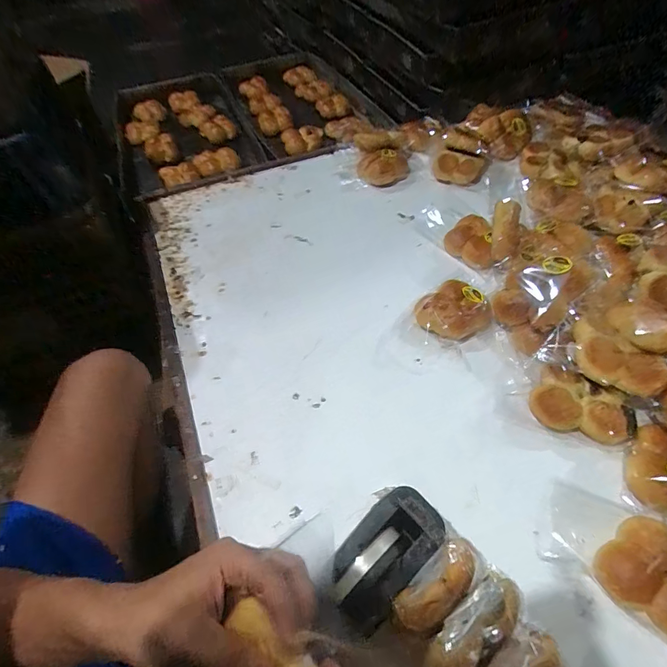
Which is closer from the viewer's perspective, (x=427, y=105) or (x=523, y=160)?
(x=523, y=160)

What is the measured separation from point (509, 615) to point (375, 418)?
0.280m

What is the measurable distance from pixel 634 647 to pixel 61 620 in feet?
1.712

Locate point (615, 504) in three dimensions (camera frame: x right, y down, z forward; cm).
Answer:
(34.8, 21.1, 47.1)

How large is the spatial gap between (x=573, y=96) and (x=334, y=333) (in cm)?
108.3

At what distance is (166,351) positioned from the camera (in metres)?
0.635

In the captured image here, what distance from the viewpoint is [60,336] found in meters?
0.861

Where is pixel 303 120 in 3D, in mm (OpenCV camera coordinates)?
(-110, -782, 1397)

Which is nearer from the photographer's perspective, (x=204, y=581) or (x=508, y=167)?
(x=204, y=581)

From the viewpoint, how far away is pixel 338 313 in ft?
2.201

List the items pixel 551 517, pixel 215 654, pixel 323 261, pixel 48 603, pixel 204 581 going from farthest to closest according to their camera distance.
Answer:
pixel 323 261
pixel 551 517
pixel 48 603
pixel 204 581
pixel 215 654

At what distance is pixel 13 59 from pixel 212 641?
867mm

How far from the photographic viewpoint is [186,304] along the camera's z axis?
0.705 metres

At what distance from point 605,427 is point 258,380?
19.39 inches

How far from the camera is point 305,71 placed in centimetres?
143.2

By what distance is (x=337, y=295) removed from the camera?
2.262ft

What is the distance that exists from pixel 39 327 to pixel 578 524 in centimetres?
104.0

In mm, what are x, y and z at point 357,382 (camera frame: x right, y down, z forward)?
(38, 78, 600)

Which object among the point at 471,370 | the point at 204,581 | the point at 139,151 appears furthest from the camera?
the point at 139,151

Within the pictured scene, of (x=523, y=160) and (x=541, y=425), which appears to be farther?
(x=523, y=160)

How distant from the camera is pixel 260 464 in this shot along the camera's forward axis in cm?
53.5

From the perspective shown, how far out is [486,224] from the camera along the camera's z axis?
2.435 ft

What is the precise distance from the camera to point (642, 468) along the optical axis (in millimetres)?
475
